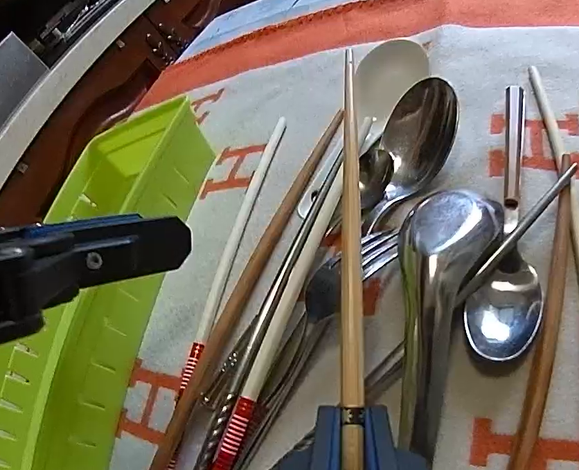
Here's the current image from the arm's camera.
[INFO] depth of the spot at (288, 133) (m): 0.260
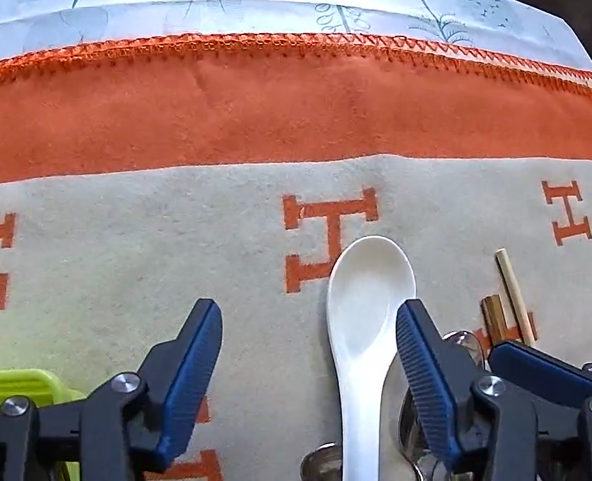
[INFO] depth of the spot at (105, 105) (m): 0.176
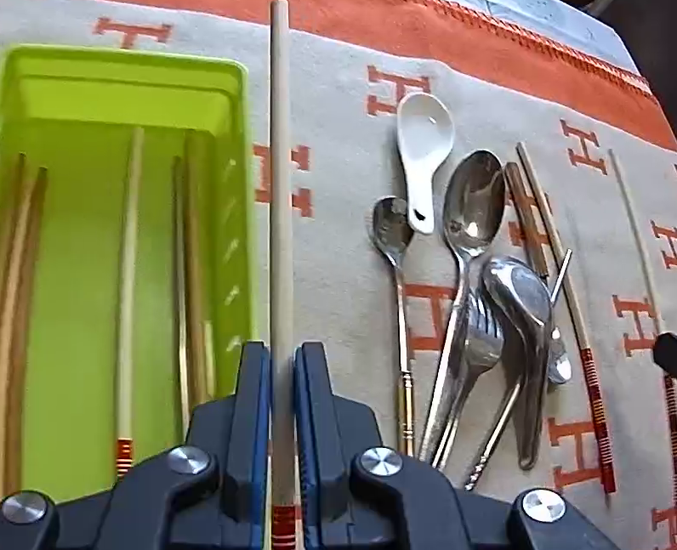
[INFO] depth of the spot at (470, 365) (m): 0.242
